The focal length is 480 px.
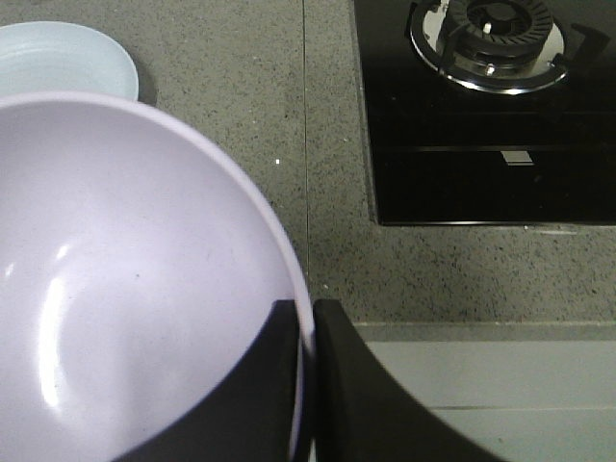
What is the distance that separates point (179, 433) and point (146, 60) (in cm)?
51.1

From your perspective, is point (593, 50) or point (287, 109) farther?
point (593, 50)

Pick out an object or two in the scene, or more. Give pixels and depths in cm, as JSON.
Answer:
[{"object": "smooth bowl", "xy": [126, 270], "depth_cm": 15.8}, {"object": "black stove", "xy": [462, 164], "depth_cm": 43.4}]

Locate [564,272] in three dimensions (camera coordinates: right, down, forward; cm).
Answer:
(19.8, 4.4, 38.1)

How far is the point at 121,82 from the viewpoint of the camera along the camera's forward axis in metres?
0.463

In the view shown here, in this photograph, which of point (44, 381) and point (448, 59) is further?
point (448, 59)

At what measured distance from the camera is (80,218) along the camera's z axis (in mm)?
154

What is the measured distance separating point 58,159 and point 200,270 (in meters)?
0.053

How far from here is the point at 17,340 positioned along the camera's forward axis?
0.152 m

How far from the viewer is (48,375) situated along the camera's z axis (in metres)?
0.154

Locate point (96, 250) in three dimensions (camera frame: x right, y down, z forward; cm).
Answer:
(-7.0, 1.1, 15.8)

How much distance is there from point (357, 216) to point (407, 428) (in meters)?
0.342

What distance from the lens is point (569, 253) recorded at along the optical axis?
39.0 cm

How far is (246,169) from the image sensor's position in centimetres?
43.1

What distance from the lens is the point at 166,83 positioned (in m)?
0.491

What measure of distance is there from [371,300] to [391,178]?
0.117 metres

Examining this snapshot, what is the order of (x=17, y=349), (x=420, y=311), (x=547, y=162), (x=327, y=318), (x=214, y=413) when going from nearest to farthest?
(x=214, y=413)
(x=327, y=318)
(x=17, y=349)
(x=420, y=311)
(x=547, y=162)

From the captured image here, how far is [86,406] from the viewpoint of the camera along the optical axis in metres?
0.152
